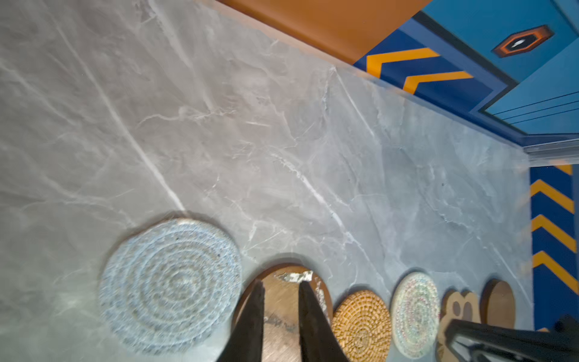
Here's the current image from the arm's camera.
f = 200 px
How far is the spot at pixel (487, 85) away from the spot at pixel (175, 235)?
A) 27.3 inches
B) 12.6 inches
C) 18.6 inches
C) 18.6 inches

Would you say the spot at pixel (487, 85) or the spot at pixel (111, 263) is farther from the camera?
A) the spot at pixel (487, 85)
B) the spot at pixel (111, 263)
A) the spot at pixel (487, 85)

The spot at pixel (175, 235) is it farther from camera than the spot at pixel (267, 35)?
A) No
B) Yes
A) No

Which of these is closer to the viewer: the spot at pixel (183, 254) or the spot at pixel (414, 160)?
A) the spot at pixel (414, 160)
B) the spot at pixel (183, 254)
B) the spot at pixel (183, 254)

